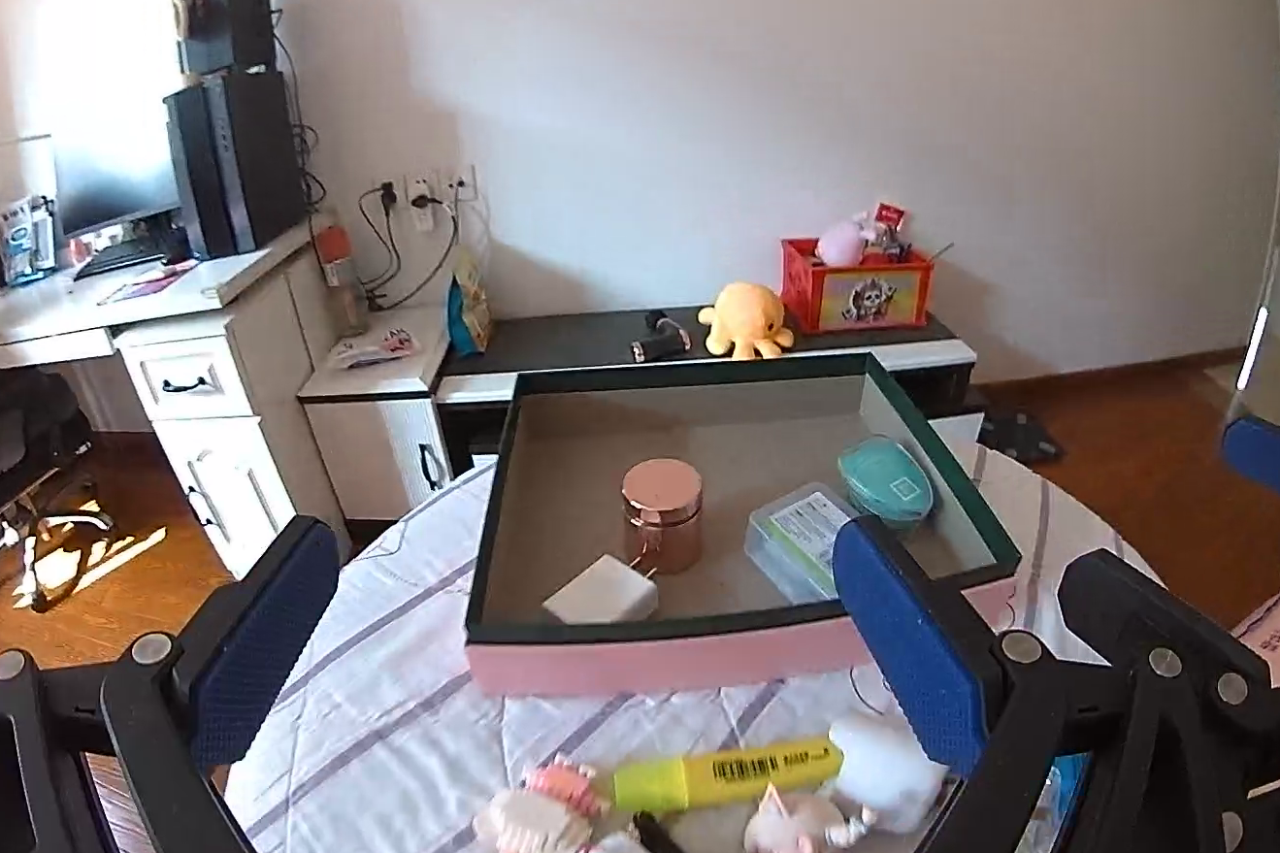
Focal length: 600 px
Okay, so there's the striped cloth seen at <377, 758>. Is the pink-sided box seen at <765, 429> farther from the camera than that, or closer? farther
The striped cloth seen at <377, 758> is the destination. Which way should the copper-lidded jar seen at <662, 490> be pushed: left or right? left
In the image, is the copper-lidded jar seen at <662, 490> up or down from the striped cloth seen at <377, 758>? up
